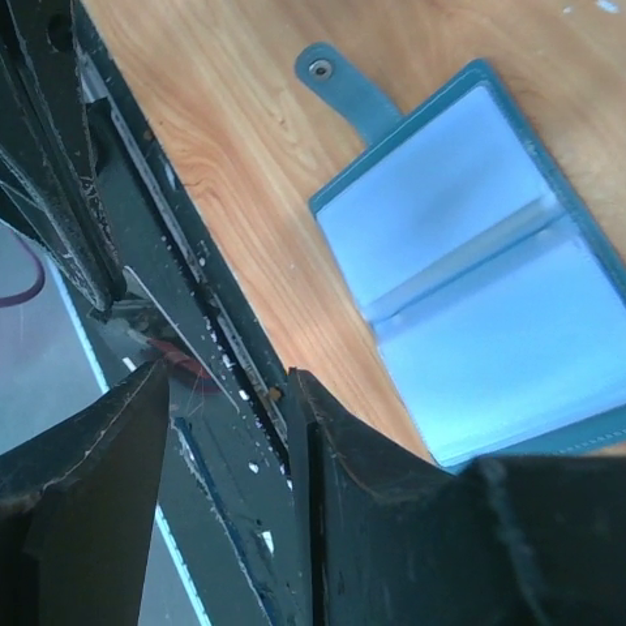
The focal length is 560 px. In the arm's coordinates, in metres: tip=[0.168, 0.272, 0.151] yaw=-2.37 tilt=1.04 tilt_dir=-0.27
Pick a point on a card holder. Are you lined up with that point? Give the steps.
Card holder: at (535, 359)
Spot straight below the gripper: (427, 343)
Error right in the image: about 0.044 m
Error up in the image: about -0.004 m
Image right, in the arm's axes = (cos(yaw), sin(yaw)) = (cos(-2.37), sin(-2.37)) = (-0.717, -0.697)
Image up, in the arm's axes = (-sin(yaw), cos(yaw)) = (0.697, -0.717)
Move = error right * image right + error up * image up = 0.044 * (-0.717, -0.697) + (-0.004) * (0.697, -0.717) = (-0.034, -0.028) m
Goal = tip + move = (0.168, 0.272) + (-0.034, -0.028) = (0.134, 0.244) m
Distance to move = sqrt((-0.034)^2 + (-0.028)^2) = 0.044 m
Lined up (within 0.02 m)? 0.044 >= 0.02, so no
